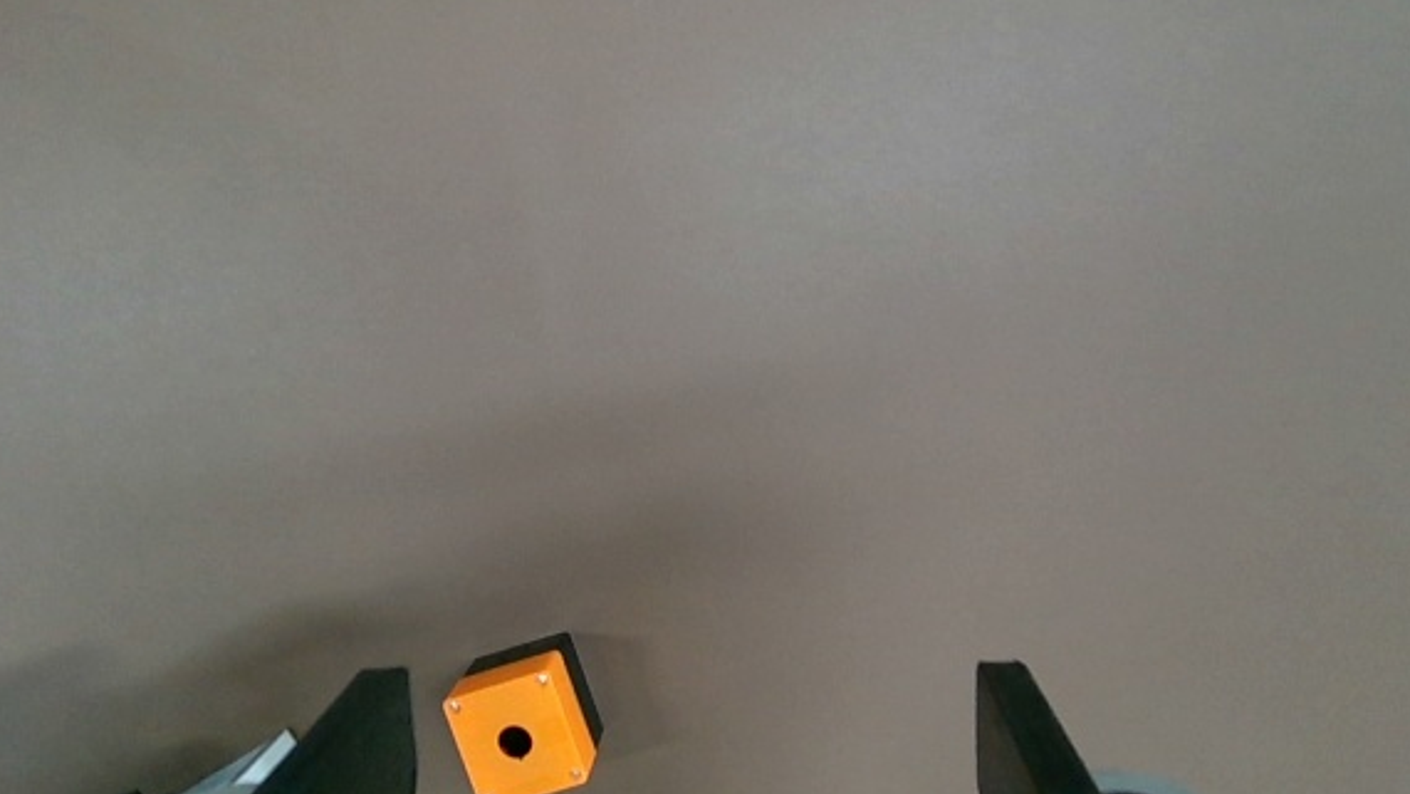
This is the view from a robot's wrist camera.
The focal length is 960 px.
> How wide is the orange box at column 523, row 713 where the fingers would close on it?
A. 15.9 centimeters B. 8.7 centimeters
B
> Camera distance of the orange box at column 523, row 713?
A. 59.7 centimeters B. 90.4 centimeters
A
